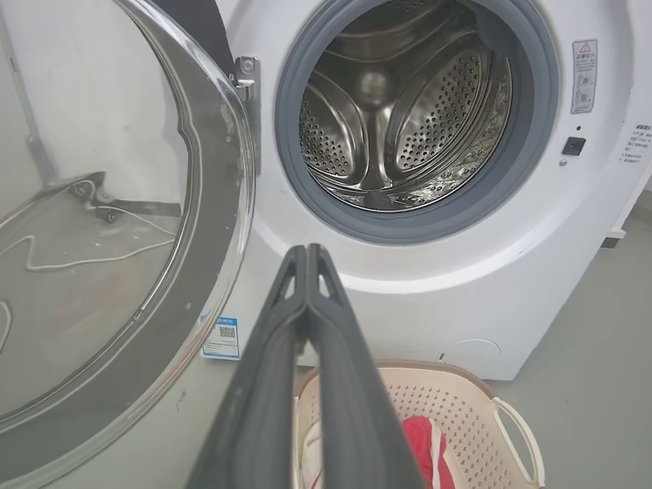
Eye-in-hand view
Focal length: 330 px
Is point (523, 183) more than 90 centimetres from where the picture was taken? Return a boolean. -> False
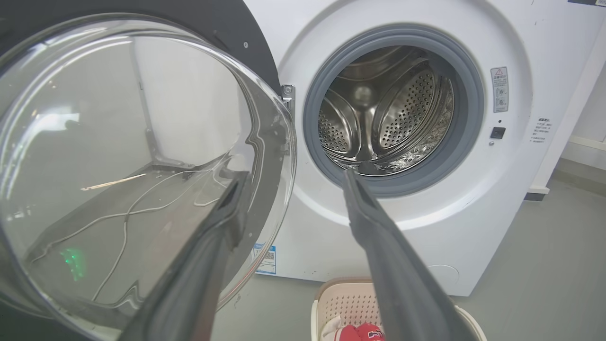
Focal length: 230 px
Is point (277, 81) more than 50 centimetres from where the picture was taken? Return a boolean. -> False
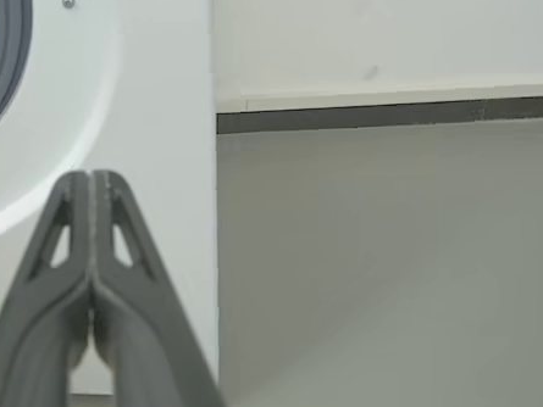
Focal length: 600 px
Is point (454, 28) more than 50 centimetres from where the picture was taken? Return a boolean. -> True
